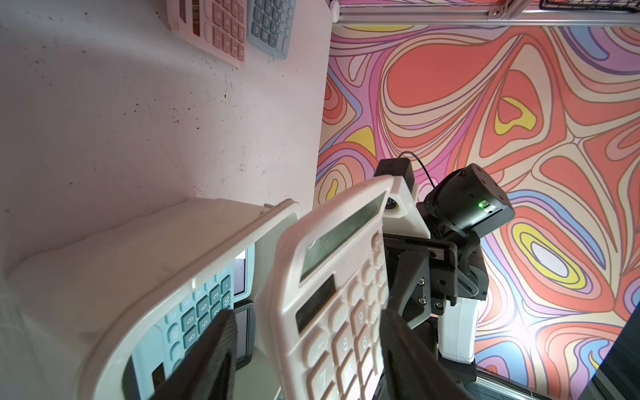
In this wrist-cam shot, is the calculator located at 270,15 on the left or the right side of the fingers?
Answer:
left
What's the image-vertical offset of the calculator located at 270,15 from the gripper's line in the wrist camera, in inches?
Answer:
up 6.5 inches
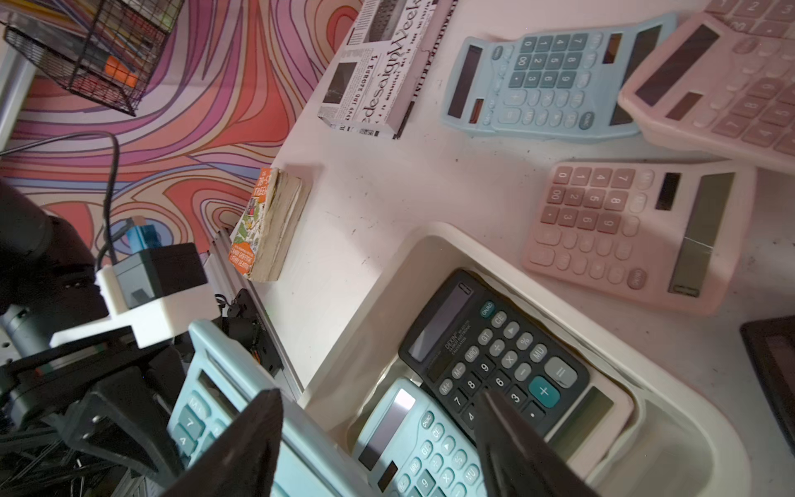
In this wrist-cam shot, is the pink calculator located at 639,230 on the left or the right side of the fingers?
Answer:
right
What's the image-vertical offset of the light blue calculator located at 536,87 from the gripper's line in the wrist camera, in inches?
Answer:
up 3.9 inches
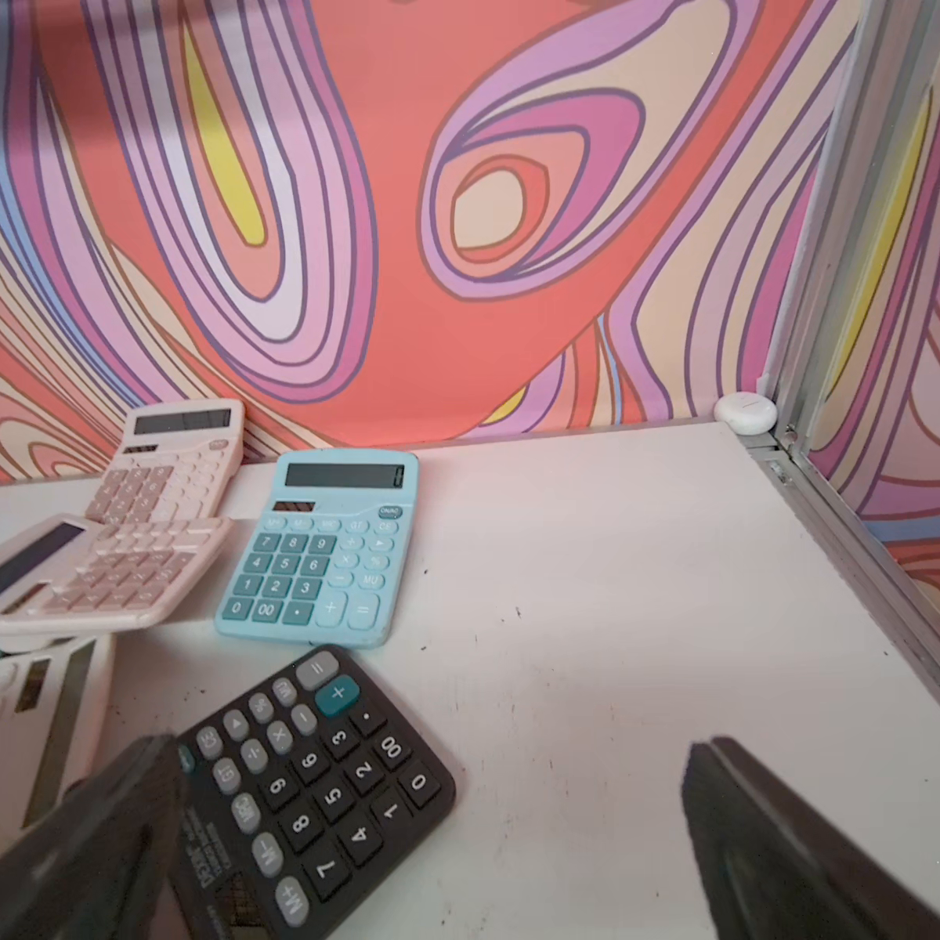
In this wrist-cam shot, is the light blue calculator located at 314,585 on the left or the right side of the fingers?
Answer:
left
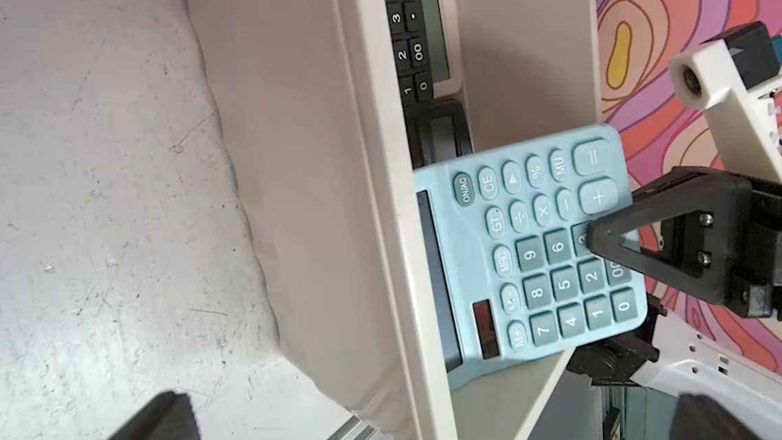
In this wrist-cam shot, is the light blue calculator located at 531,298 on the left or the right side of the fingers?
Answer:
right
